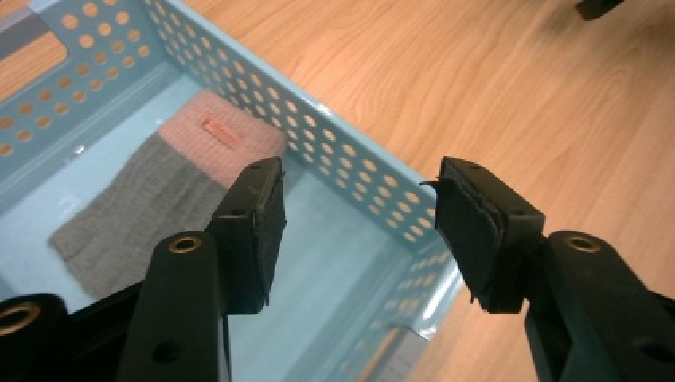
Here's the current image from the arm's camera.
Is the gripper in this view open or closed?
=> Open
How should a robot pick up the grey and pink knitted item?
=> Pinch a fold of the fabric gently
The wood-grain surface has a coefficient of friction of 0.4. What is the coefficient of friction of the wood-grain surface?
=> The wood-grain surface has a coefficient of friction of 0.4.
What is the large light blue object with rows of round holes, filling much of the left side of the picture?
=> It is a plastic basket.
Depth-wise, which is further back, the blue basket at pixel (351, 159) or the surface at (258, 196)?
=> the blue basket at pixel (351, 159)
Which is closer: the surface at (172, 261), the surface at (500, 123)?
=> the surface at (172, 261)
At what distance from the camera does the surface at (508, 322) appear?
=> 240 mm
